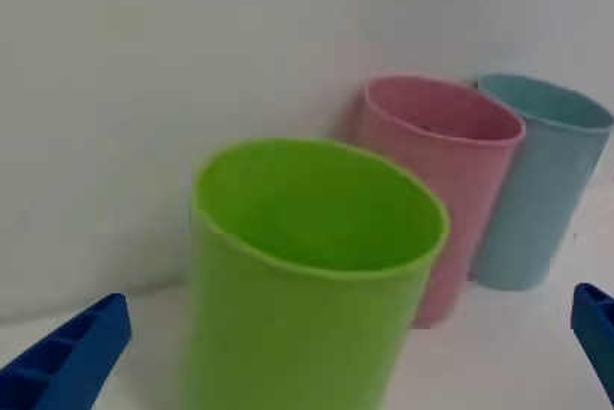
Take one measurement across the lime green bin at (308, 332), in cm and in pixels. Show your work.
True size ≈ 13.7 cm
Edge pixels: (188, 324), (403, 339)
Size in the image = √((403 - 188)² + (339 - 324)²) = 216 px
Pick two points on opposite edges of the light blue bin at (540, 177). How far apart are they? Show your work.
True size ≈ 25.0 cm
Edge pixels: (541, 281), (544, 82)
Size in the image = √((544 - 541)² + (281 - 82)²) = 199 px
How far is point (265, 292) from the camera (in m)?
0.316
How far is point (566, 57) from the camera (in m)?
0.807
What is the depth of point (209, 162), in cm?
38.7
